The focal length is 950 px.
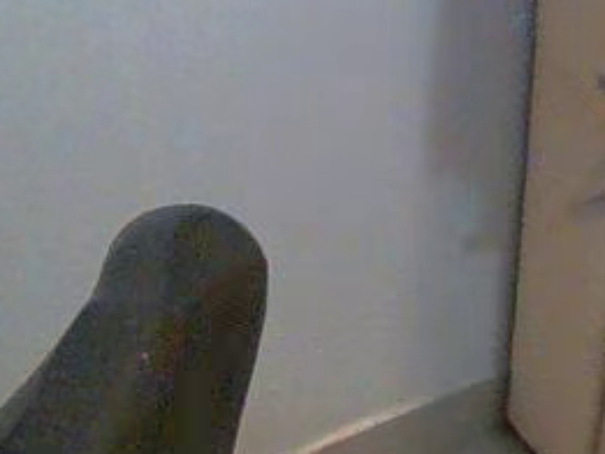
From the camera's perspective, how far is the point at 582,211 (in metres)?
0.825

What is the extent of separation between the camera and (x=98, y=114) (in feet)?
2.274

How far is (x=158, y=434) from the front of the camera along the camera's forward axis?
73 mm

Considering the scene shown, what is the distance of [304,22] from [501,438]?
1.903 feet

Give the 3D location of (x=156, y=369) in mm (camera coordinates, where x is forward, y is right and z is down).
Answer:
(74, -11, 11)

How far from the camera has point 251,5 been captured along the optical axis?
0.689 m

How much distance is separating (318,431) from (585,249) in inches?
12.99

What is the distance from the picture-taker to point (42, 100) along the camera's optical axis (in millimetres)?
671

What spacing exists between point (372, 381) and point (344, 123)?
0.301m

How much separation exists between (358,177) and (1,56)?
308 mm

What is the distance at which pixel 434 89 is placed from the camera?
79.4 centimetres

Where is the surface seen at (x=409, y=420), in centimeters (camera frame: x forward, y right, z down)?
(101.2, 11.5, 20.8)

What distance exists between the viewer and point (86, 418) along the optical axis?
70 mm

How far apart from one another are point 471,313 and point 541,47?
0.970 feet

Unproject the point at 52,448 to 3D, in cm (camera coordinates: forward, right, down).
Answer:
(6.7, -1.7, 1.5)

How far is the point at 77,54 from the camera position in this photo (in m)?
0.661

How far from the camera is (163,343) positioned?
0.076 meters

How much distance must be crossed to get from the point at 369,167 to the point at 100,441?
2.466 feet
